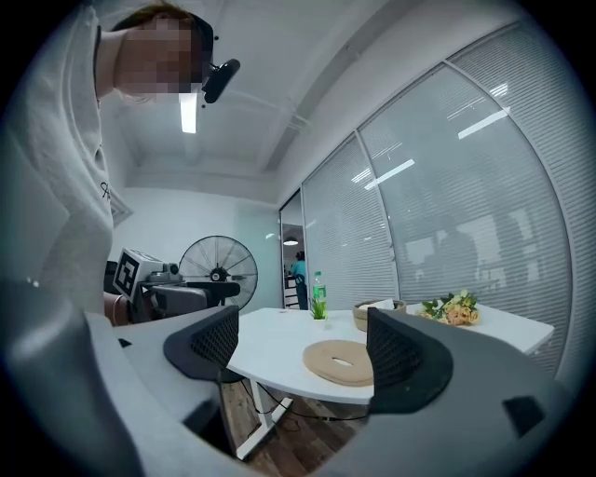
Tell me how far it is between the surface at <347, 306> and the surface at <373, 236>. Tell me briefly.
~0.67m
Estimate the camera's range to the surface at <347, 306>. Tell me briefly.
It's about 1.18m away.
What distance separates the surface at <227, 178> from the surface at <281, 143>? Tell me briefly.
My estimate is 1.22m.
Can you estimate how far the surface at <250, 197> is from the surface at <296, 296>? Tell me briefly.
Straight line: 2.05m.
